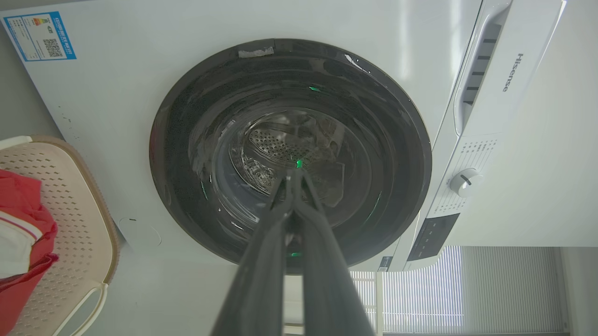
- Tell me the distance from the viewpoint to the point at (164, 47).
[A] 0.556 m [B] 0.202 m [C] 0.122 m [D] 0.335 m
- D
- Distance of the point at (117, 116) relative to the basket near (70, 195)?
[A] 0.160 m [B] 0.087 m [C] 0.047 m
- A
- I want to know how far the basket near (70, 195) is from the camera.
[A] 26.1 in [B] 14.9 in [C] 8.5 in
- B
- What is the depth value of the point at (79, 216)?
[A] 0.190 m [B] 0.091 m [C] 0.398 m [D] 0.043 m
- C
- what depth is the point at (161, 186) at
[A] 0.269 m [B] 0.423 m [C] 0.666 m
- B
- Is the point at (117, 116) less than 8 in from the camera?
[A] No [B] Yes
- A
